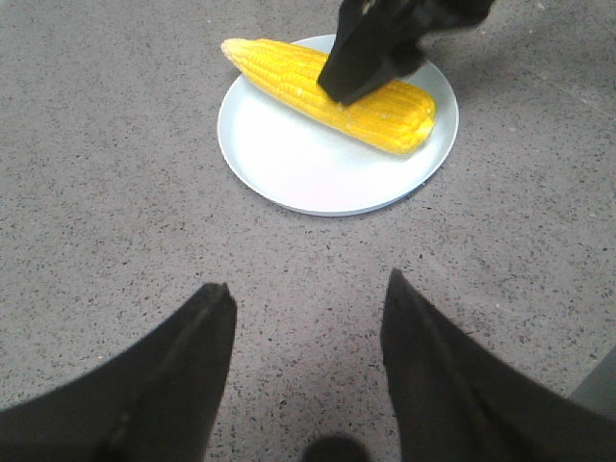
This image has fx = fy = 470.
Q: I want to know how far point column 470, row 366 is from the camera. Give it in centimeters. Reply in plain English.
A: The range from the camera to point column 470, row 366 is 8.2 centimeters.
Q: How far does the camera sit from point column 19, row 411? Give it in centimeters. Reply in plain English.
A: The range from the camera to point column 19, row 411 is 6.6 centimeters.
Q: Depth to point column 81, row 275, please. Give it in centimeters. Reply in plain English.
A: The distance from the camera to point column 81, row 275 is 32.7 centimeters.
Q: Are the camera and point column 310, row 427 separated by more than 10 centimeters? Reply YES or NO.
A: YES
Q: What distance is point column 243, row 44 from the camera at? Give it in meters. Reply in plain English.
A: The range from the camera to point column 243, row 44 is 0.384 meters.
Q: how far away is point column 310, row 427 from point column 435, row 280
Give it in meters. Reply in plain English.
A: The distance from point column 435, row 280 to point column 310, row 427 is 0.117 meters.
